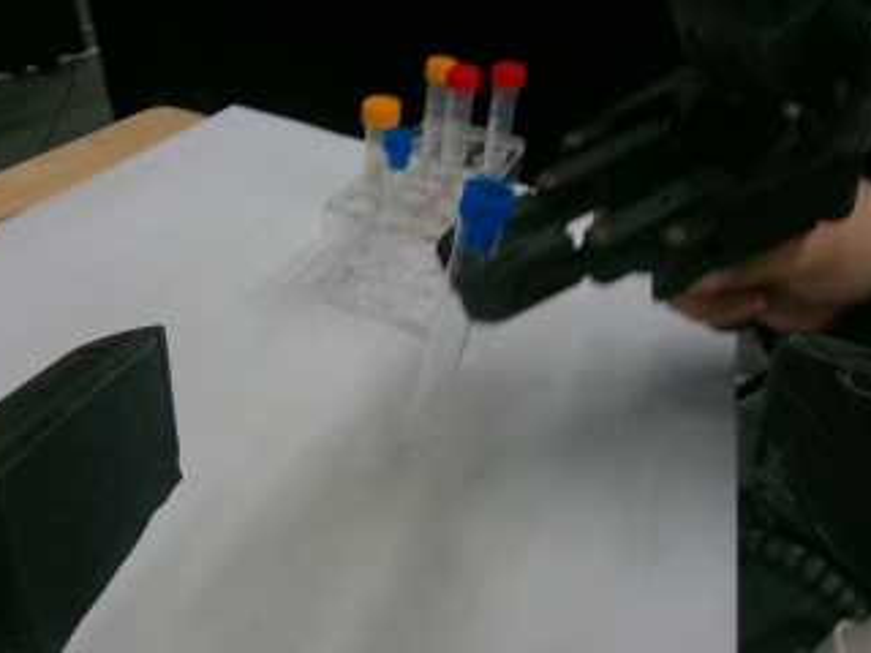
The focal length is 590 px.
What is the maximum extent of the blue cap near (485,197)?
Options: 4 cm | 2 cm

2 cm

